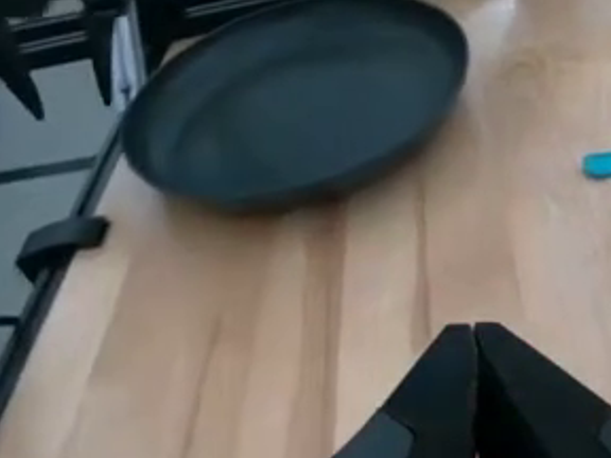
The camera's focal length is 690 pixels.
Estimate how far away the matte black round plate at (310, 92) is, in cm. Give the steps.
Physical size: about 24.7 cm
Edge pixels: (123, 147), (467, 61)
Size in pixels = sqrt((467 - 123)^2 + (147 - 61)^2) = 355 px
Distance from the camera = focal length * physical size / size in pixels = 690 * 24.7 / 355 = 48.0 cm
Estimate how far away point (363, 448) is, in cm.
6.5
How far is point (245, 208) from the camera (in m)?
0.42
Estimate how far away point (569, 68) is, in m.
0.48
